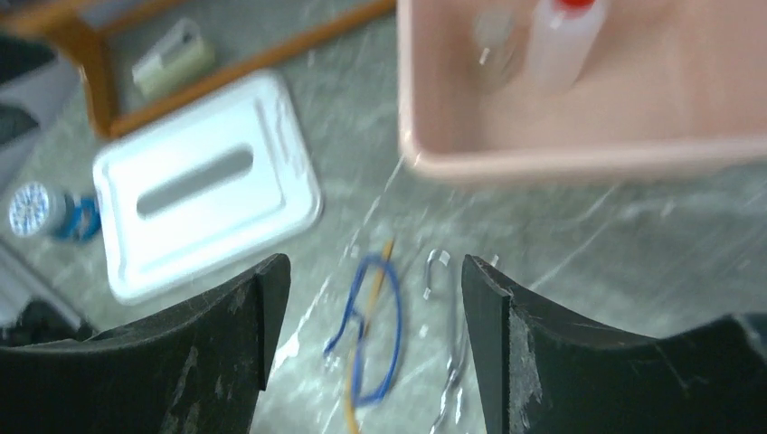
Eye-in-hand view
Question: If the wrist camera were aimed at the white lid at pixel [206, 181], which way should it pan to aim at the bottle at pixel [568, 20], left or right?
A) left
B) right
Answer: B

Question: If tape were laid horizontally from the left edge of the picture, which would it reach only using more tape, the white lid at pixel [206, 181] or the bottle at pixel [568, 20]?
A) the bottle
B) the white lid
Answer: A

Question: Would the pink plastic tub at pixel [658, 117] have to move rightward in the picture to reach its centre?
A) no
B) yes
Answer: A

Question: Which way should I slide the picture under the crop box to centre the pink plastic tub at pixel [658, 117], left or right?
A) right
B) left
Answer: B

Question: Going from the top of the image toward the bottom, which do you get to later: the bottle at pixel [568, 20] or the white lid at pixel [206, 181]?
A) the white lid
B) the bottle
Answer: A

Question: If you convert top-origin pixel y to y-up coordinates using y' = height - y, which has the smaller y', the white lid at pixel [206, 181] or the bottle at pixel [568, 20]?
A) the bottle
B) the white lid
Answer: B

